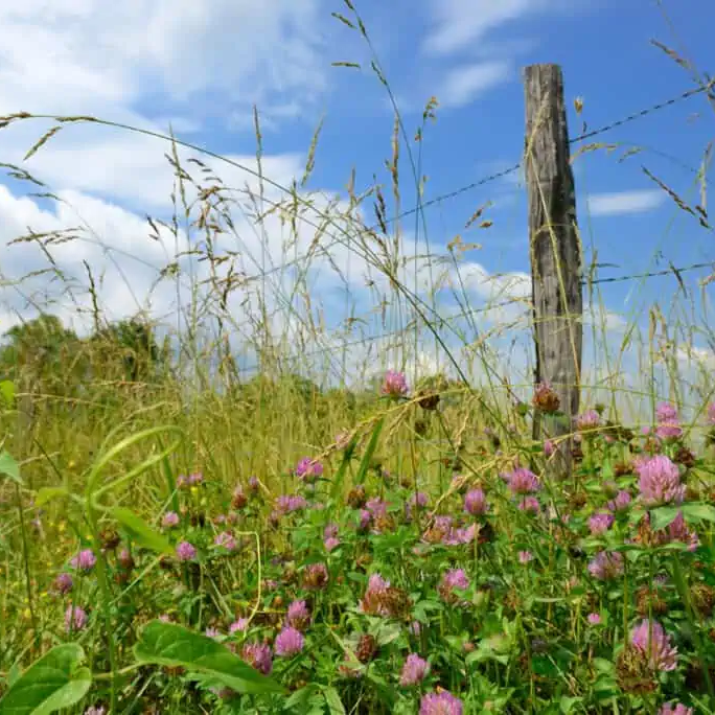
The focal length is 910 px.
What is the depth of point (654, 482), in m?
0.959
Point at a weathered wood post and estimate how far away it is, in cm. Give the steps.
Location: (552, 254)
Endpoints: (543, 64), (566, 476)
Size in pixels = sqrt((566 - 543)^2 + (476 - 64)^2) = 413 px
Real size ≈ 105.0 cm
Distance from the camera = focal length * real size / size in pixels = 910 * 105.0 / 413 = 231.4 cm
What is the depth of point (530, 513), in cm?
129.4
